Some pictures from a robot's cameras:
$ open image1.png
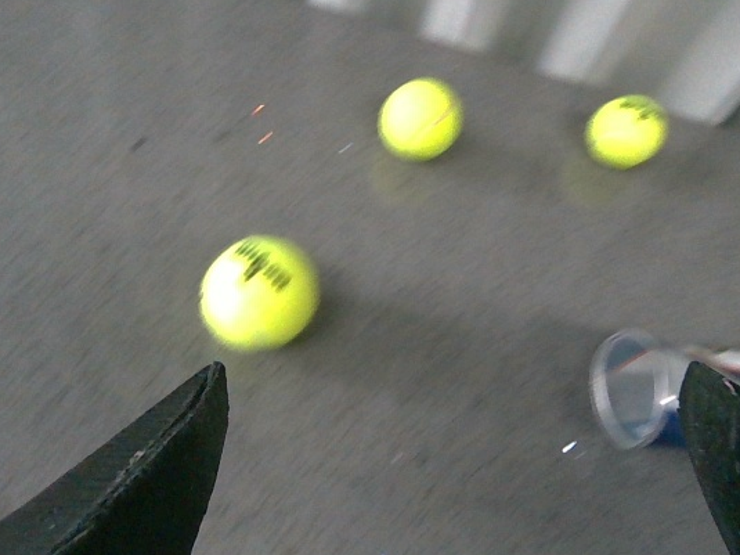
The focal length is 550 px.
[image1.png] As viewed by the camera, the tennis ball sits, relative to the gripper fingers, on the left.
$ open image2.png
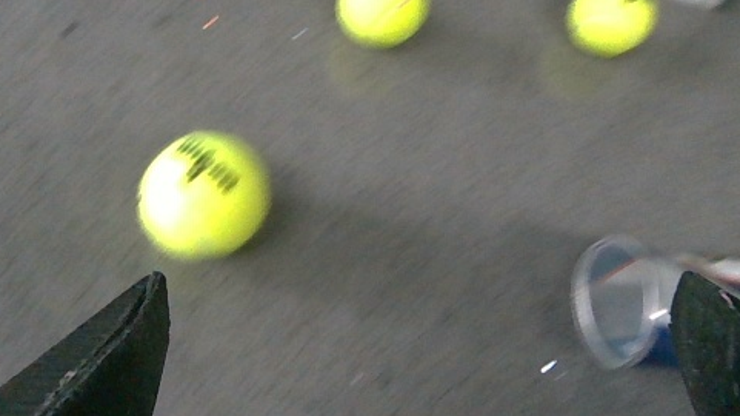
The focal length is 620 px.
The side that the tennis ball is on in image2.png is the left.
